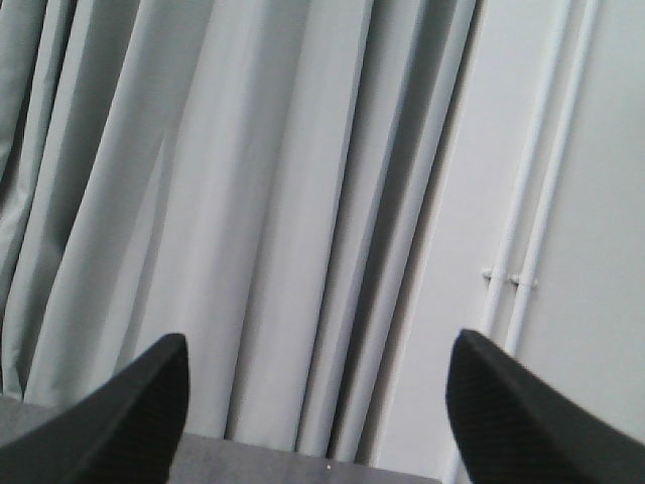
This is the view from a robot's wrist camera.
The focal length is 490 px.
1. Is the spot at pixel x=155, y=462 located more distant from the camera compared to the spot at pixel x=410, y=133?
no
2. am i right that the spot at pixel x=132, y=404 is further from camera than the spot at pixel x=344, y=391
no
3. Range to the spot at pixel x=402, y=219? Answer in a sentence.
The depth of the spot at pixel x=402, y=219 is 773 mm.
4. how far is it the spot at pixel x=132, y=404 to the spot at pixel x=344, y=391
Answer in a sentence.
A string stretched from the spot at pixel x=132, y=404 to the spot at pixel x=344, y=391 would measure 738 mm.
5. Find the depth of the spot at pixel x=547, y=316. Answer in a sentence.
The spot at pixel x=547, y=316 has a depth from the camera of 790 mm.
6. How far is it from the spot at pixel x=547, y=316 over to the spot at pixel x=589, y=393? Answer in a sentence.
The spot at pixel x=589, y=393 lies at a distance from the spot at pixel x=547, y=316 of about 145 mm.
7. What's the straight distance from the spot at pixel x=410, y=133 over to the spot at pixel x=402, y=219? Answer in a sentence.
Taking depth into account, the spot at pixel x=410, y=133 and the spot at pixel x=402, y=219 are 137 mm apart.
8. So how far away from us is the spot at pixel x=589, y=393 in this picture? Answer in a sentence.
As far as I can tell, the spot at pixel x=589, y=393 is 800 mm from the camera.
